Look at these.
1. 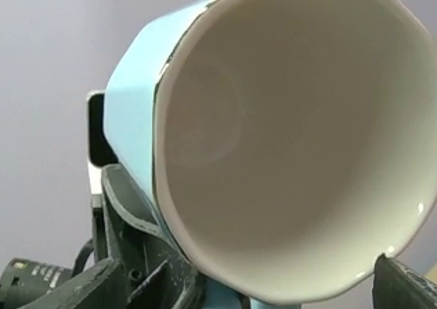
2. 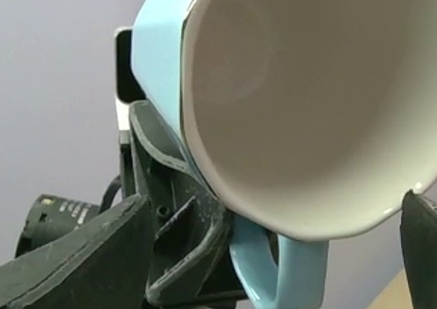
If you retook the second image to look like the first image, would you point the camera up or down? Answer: up
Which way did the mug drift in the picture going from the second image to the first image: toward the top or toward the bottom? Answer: toward the bottom
